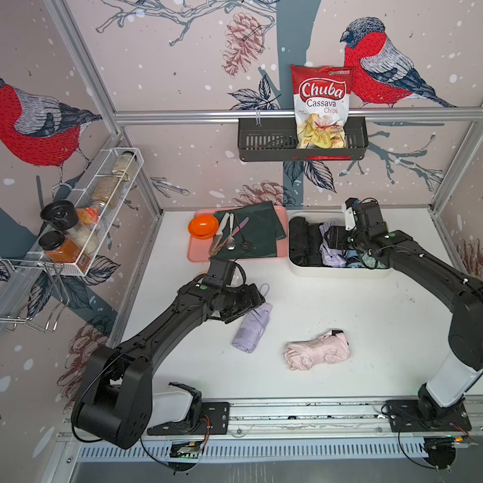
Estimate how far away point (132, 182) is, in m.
0.88
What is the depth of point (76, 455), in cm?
70.7
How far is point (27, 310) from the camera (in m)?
0.66
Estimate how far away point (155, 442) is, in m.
0.72
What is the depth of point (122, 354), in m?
0.44
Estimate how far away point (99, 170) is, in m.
0.84
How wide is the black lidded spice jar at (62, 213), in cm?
7.4
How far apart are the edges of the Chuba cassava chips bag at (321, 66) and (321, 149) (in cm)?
23.2
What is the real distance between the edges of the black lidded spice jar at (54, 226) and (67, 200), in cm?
6.1
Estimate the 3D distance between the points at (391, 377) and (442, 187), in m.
0.78
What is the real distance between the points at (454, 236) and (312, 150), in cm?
71.1
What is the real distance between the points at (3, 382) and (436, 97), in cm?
134.4
